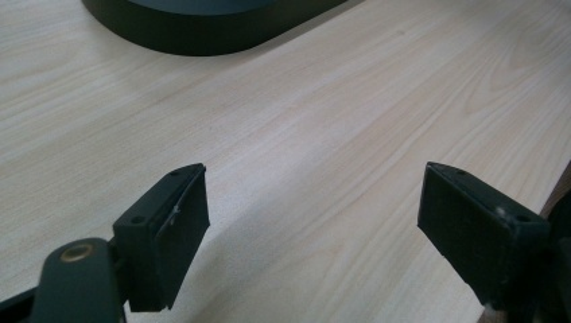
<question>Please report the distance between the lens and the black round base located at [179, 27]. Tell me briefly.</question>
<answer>I'd estimate 0.160 meters.</answer>
